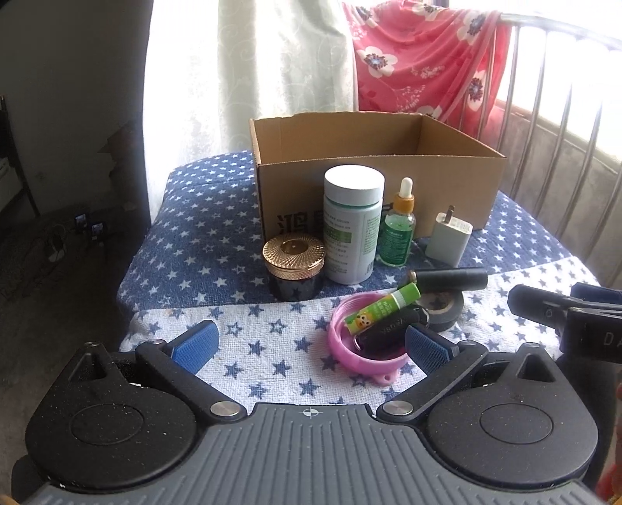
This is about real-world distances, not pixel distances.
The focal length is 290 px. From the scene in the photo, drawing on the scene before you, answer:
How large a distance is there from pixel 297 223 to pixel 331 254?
0.160ft

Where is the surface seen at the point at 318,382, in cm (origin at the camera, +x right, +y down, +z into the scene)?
(0.5, 9.3, 20.1)

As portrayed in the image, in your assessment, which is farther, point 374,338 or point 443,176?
point 443,176

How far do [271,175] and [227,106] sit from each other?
0.812m

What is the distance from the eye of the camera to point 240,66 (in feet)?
2.624

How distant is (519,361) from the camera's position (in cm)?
7.3

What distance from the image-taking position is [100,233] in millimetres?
1000

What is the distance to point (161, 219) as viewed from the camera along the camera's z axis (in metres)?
0.399

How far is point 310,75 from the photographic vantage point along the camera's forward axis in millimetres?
1016

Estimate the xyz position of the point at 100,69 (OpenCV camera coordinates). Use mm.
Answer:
(-1166, -1029, 1031)

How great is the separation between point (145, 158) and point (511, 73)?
4.311 feet

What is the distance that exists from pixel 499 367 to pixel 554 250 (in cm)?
38.8

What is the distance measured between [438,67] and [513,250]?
3.912 feet

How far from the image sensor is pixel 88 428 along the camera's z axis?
4.2 cm

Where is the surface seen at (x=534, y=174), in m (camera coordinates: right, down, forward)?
(0.904, -0.332, 0.897)

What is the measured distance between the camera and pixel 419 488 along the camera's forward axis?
37 millimetres

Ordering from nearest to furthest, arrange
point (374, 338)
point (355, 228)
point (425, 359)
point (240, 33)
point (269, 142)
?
point (425, 359) → point (374, 338) → point (355, 228) → point (269, 142) → point (240, 33)

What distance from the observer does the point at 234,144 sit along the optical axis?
981 mm

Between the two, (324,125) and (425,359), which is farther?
(324,125)

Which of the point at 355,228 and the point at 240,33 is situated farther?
the point at 240,33

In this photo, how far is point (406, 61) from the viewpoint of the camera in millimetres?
1177

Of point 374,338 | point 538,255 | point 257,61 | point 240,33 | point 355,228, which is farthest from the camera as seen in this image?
point 257,61

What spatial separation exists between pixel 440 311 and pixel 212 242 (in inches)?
10.19
